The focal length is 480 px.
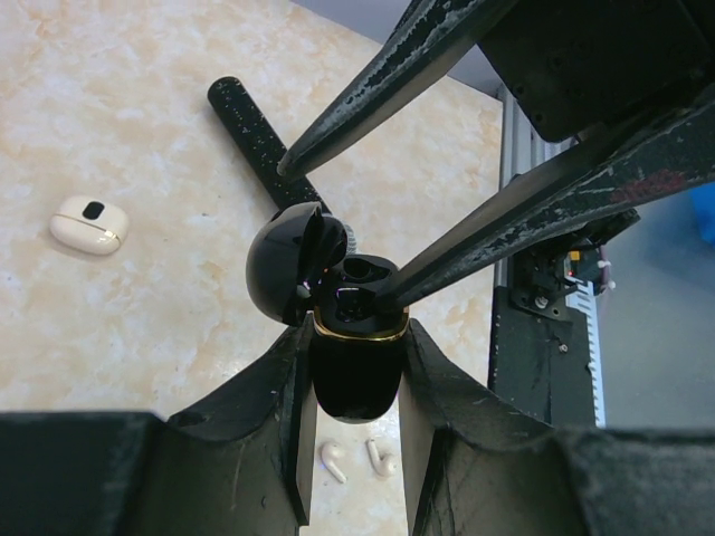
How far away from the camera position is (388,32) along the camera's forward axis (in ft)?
2.280

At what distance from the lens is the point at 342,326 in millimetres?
108

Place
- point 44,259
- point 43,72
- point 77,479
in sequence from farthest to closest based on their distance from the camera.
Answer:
1. point 43,72
2. point 44,259
3. point 77,479

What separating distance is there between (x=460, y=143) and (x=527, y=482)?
2.060 ft

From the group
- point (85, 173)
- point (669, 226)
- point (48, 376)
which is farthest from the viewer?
point (669, 226)

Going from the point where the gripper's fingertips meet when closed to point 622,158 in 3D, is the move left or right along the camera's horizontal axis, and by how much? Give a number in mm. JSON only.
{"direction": "right", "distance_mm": 52}

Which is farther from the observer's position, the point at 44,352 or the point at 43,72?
the point at 43,72

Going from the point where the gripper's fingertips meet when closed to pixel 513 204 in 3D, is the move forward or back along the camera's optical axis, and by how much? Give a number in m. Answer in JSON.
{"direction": "back", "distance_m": 0.045}

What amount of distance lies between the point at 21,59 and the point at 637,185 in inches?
21.89

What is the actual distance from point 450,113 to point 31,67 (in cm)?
48.0

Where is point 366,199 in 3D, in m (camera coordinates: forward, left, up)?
(0.525, -0.010, 0.074)

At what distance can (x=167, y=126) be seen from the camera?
18.83 inches

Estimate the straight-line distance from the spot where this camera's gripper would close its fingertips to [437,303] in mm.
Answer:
351

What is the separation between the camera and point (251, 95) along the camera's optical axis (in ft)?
1.771

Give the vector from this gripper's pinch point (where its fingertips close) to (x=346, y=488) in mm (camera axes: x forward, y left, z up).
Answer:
(222, 8, -151)

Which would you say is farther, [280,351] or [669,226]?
[669,226]

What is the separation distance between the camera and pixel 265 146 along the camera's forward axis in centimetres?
46.4

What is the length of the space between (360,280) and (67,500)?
0.097m

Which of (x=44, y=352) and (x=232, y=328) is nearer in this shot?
(x=44, y=352)

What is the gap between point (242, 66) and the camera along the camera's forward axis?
21.97 inches

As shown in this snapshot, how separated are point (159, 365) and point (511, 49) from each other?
0.332 metres

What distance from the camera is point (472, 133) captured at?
2.123 ft

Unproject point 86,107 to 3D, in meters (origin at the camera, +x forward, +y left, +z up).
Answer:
(0.457, 0.259, 0.153)

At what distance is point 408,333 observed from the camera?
0.125 meters

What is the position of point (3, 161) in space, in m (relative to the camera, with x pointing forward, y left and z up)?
(0.402, 0.299, 0.090)

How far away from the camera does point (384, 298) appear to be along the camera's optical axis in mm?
114

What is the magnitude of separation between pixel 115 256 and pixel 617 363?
20.37 inches
